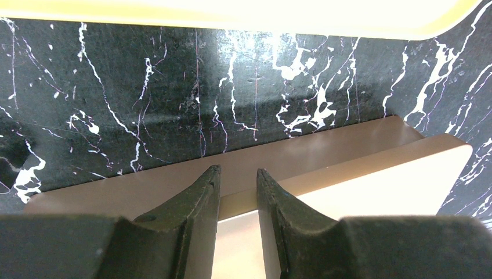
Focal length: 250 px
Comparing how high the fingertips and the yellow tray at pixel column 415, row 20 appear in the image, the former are lower.
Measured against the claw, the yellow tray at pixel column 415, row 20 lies right.
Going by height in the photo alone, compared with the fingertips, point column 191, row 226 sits lower.
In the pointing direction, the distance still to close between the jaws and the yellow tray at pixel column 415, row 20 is 8.2 cm.
